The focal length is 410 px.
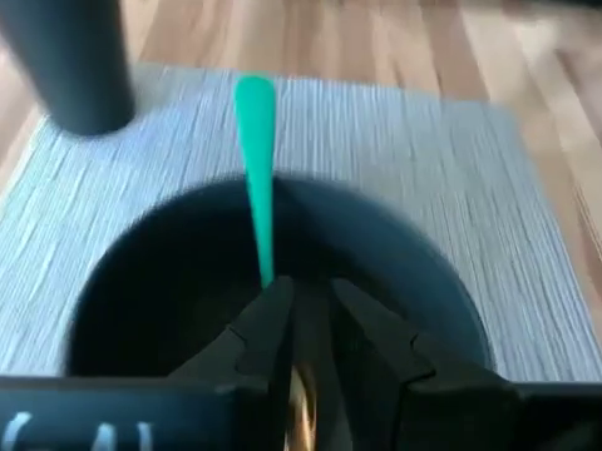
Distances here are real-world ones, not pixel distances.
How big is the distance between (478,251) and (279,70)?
0.214m

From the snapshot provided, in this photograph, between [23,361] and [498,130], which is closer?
[23,361]

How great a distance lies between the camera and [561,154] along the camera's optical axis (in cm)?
34.1

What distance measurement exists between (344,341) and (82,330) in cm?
9.9

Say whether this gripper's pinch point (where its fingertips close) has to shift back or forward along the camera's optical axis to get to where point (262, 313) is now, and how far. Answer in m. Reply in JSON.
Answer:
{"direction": "back", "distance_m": 0.029}

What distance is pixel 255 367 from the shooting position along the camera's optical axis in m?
0.060

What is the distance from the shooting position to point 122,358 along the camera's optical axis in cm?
15.7

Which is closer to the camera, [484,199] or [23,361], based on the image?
[23,361]

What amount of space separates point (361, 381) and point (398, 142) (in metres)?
0.265

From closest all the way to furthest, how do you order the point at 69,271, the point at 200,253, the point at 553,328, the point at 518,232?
the point at 200,253
the point at 69,271
the point at 553,328
the point at 518,232

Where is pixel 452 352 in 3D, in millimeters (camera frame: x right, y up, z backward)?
(25, -21, -69)

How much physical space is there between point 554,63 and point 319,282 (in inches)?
14.59

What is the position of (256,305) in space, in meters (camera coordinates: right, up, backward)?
(-0.010, -0.017, -0.085)

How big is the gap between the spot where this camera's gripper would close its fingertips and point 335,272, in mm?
94

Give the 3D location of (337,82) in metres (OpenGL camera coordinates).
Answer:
(0.031, 0.121, -0.346)

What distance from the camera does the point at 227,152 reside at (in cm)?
28.7

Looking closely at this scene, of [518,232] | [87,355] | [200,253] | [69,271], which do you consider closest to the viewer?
[87,355]

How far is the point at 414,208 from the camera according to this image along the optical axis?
285mm

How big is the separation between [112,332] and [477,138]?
304mm

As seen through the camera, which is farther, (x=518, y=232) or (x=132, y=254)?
(x=518, y=232)

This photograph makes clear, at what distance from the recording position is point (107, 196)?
0.830 feet

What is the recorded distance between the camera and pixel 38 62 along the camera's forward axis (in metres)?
0.221

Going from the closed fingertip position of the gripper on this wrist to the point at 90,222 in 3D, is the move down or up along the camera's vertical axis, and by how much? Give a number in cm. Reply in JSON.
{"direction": "up", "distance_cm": 2.2}

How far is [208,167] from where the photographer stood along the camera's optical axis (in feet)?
0.911

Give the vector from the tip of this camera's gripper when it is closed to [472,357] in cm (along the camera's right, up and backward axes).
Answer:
(5.9, -2.9, -4.3)

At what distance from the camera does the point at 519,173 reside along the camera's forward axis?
0.321m

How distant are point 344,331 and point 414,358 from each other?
0.026m
